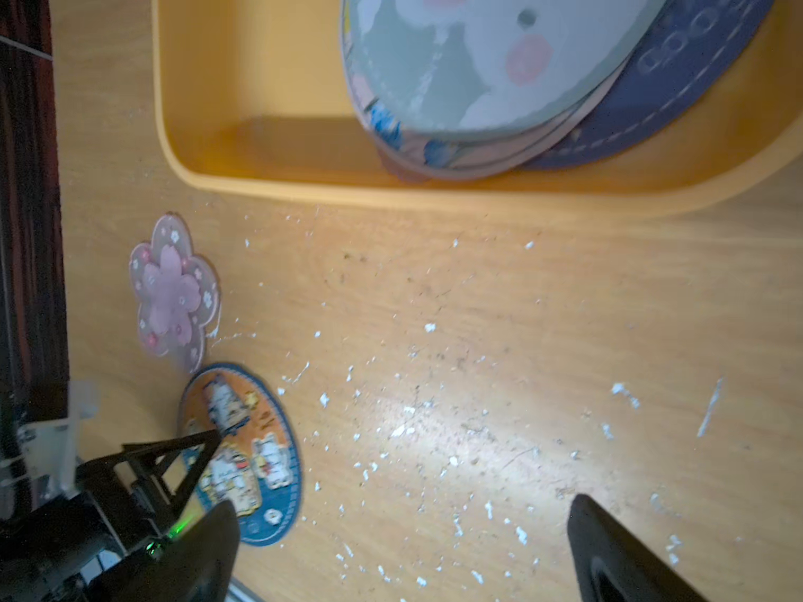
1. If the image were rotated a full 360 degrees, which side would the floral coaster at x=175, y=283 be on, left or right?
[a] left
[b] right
[a] left
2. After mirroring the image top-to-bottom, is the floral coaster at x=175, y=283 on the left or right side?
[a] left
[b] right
[a] left
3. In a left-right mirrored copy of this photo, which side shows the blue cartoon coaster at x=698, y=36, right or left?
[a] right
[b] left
[b] left
